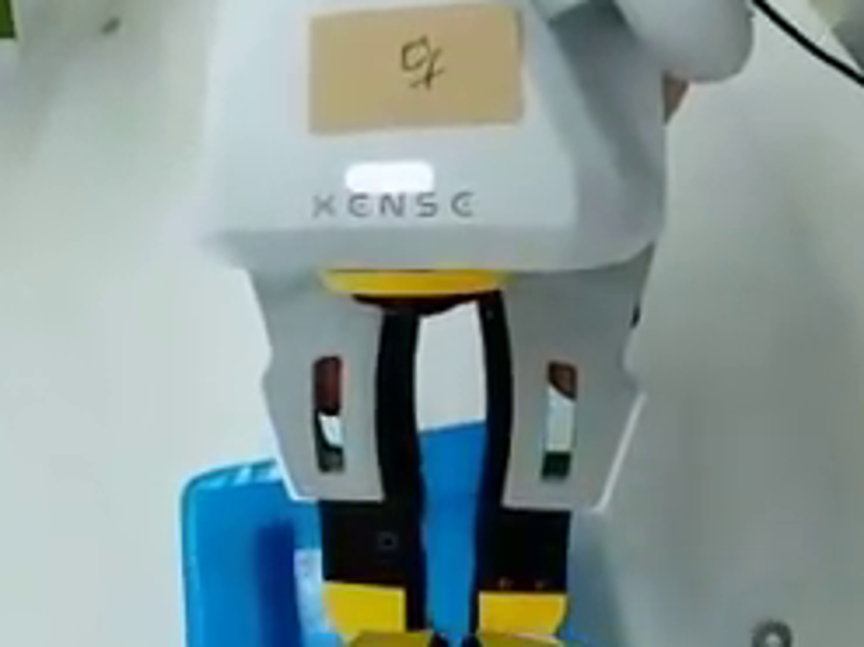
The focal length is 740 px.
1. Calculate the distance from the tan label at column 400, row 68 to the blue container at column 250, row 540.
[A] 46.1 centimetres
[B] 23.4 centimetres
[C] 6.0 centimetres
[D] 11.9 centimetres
[B] 23.4 centimetres
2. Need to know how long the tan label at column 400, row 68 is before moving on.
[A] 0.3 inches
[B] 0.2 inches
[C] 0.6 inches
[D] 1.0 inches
[D] 1.0 inches
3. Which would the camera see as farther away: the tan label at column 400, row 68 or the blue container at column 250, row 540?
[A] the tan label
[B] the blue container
[B] the blue container
